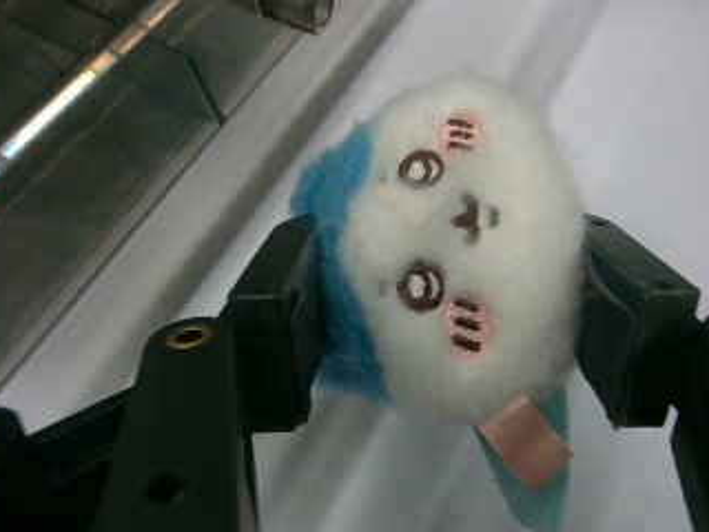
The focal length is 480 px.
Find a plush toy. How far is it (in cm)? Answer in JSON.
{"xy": [439, 198], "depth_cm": 7.3}
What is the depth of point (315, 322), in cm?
8.2
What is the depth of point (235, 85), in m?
0.183
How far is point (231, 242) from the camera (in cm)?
16.6
